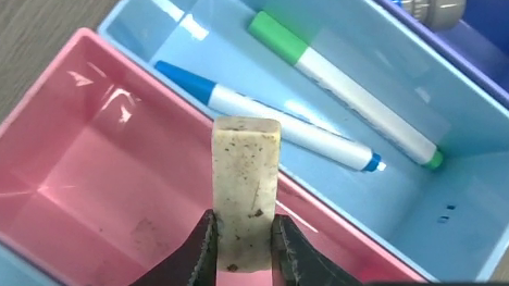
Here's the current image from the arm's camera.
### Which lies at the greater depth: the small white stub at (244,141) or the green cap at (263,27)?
The green cap

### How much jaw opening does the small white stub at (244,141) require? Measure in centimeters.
1.9 cm

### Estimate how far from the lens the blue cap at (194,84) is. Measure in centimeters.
20.7 cm

